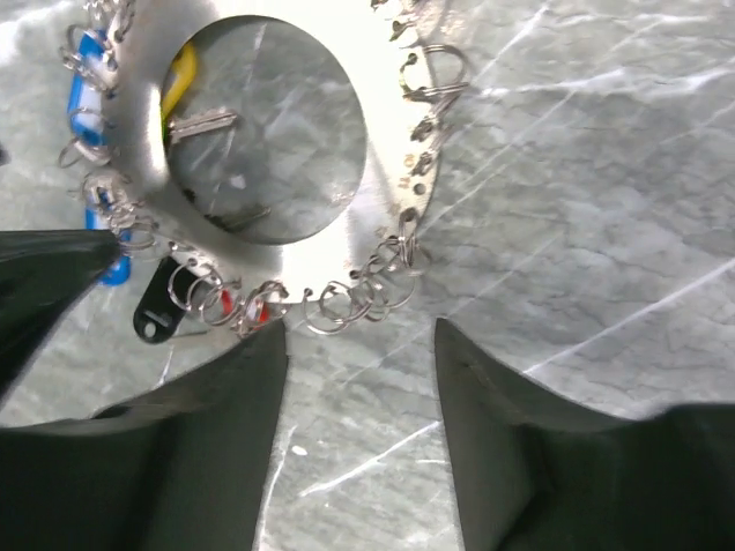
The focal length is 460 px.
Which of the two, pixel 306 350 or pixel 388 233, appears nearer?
pixel 388 233

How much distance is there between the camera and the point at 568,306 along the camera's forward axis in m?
0.17

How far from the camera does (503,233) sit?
169mm

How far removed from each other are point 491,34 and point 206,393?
13.8cm

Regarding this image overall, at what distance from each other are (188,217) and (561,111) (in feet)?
0.52

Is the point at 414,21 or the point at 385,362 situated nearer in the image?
the point at 414,21

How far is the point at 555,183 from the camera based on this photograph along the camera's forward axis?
0.518 ft

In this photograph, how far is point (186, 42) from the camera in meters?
0.17

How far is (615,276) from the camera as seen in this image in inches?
6.45

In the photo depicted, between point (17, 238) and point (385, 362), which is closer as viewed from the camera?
point (17, 238)

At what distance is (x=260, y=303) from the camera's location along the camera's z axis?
21.2 cm

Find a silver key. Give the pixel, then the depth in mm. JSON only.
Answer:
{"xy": [203, 123], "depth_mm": 187}

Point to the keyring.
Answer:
(390, 171)

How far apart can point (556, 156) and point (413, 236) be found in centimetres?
5.9

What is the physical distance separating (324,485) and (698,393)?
0.18 m

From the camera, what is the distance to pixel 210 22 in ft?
0.56

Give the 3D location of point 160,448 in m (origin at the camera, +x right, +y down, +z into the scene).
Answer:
(-0.030, 0.025, 0.065)

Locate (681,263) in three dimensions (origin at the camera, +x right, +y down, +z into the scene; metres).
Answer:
(0.110, -0.004, 0.156)

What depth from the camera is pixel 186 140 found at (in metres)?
0.19
